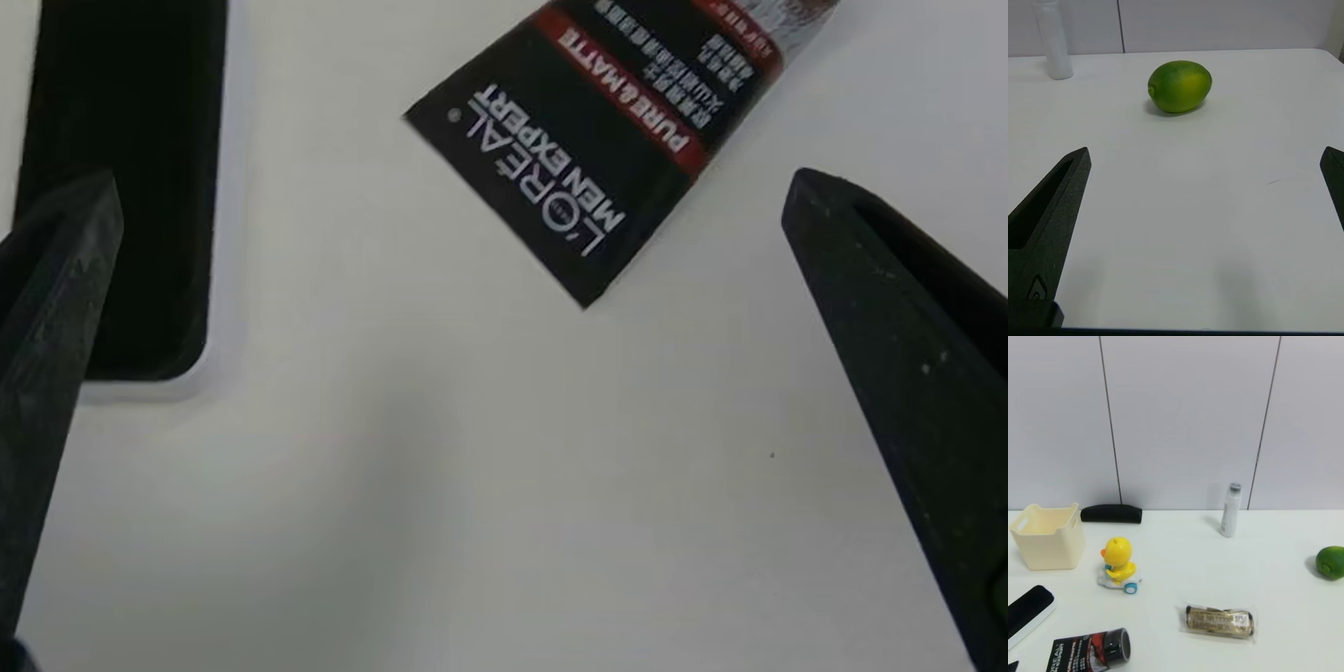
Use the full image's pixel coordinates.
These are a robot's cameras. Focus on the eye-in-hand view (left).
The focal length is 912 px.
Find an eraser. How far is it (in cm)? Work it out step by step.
Position in the image: (129, 149)
Opposite edges: (20, 156), (217, 169)
Apparent span = √((217 − 20)² + (169 − 156)²) = 197 px
Physical span ≈ 5.6 cm
Depth = focal length × physical span ÷ apparent span = 912 × 5.6 ÷ 197 = 25.9 cm
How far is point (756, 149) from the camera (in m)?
0.25
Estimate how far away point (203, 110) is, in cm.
24.8
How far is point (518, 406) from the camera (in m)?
0.24
